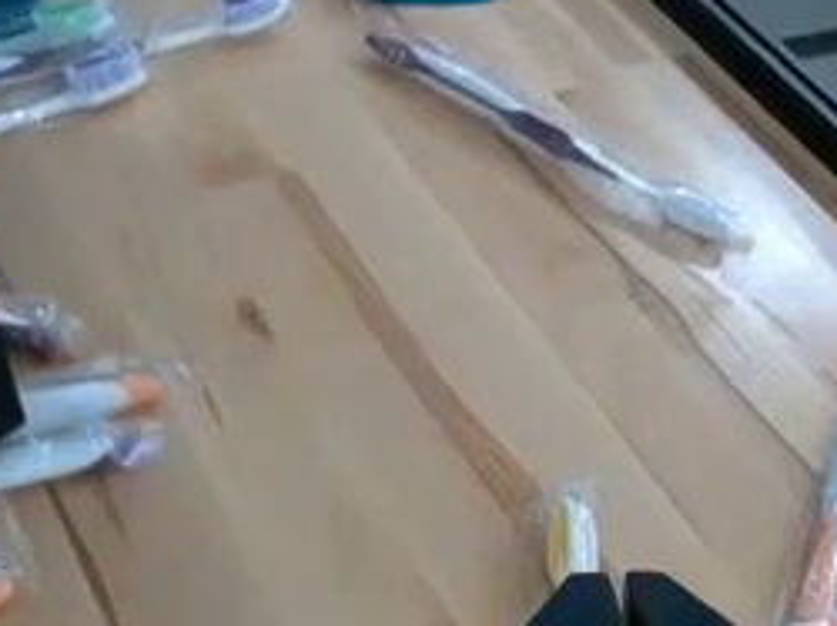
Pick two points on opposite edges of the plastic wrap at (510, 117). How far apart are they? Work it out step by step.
True span ≈ 18.7 cm
Endpoints: (370, 38), (736, 247)
Span in the image = √((736 - 370)² + (247 - 38)²) = 421 px
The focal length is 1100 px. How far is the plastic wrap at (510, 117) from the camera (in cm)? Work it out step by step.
Distance = focal length × true span / span in the image = 1100 × 18.7 / 421 = 48.9 cm
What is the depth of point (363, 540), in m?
0.334
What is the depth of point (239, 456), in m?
0.343
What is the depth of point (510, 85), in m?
0.495
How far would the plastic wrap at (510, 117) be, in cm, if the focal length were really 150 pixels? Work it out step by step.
Distance = focal length × true span / span in the image = 150 × 18.7 / 421 = 6.7 cm
